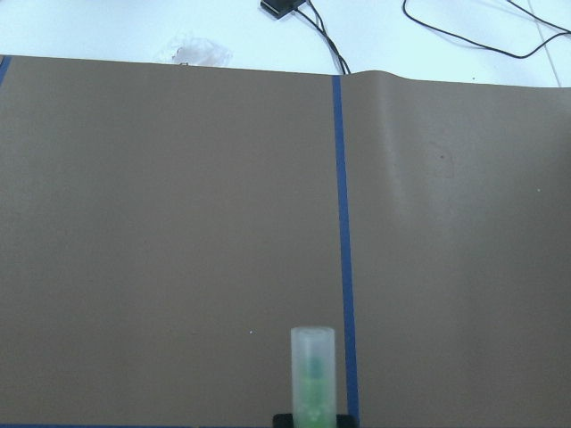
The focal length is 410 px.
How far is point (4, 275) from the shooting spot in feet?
1.270

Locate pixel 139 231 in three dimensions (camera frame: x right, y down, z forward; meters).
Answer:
(-0.146, 0.016, 0.415)

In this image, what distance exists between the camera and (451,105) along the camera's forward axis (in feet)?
1.688

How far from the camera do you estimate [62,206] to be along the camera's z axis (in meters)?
0.421

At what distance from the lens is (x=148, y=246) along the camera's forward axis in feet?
1.343

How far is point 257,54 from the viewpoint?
2.197 feet

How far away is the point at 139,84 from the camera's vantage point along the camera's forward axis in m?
0.494

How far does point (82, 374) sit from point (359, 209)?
304mm

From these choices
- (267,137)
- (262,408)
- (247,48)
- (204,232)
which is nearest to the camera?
(262,408)

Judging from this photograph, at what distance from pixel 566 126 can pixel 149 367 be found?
551mm

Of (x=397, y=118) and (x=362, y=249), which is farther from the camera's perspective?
(x=397, y=118)

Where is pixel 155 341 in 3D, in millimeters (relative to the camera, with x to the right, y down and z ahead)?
(-117, 113, 372)

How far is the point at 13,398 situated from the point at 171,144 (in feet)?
0.918

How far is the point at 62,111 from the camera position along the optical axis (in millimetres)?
470

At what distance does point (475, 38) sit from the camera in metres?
0.726

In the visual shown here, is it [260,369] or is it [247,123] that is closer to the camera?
[260,369]

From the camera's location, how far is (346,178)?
0.459 m

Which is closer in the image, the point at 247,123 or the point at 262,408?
the point at 262,408

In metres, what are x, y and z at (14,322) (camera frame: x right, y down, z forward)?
(-0.243, 0.096, 0.370)

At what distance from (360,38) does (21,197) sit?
564 millimetres

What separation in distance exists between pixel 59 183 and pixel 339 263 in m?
0.302

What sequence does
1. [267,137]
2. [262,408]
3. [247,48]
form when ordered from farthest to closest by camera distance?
[247,48], [267,137], [262,408]

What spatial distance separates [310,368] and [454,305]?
30.7 centimetres
